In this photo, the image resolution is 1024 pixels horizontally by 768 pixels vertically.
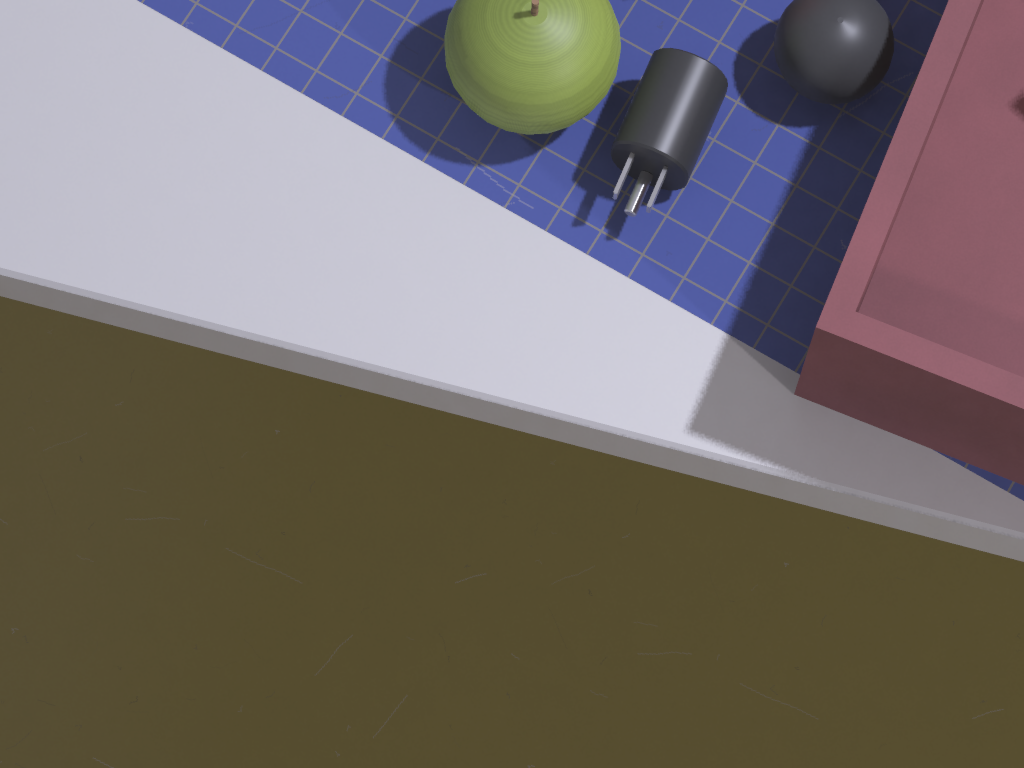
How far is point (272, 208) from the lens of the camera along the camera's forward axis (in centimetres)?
124.5

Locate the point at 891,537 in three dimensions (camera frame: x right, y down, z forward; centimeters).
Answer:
(20.4, 8.2, 187.2)

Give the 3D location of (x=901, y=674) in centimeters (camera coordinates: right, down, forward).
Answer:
(20.6, 15.4, 185.0)

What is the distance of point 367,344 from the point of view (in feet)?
4.037

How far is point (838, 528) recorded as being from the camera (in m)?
1.873

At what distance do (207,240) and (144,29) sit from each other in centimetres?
8.5

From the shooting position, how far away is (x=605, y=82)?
4.014ft

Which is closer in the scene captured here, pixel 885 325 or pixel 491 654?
pixel 885 325

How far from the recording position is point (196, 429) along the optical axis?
1883mm

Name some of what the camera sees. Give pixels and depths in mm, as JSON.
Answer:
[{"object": "charger", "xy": [667, 124], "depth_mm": 1220}]

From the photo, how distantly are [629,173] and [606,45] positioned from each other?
0.053 meters

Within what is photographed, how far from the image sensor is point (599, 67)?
1216 mm

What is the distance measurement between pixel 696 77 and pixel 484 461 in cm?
67.6

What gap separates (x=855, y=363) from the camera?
3.850 ft

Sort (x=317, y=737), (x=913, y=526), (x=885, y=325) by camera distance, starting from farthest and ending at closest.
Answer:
(x=317, y=737) > (x=913, y=526) > (x=885, y=325)

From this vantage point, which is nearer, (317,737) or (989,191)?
(989,191)

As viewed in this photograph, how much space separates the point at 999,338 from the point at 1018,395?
0.277ft

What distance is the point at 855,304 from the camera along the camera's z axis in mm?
1159
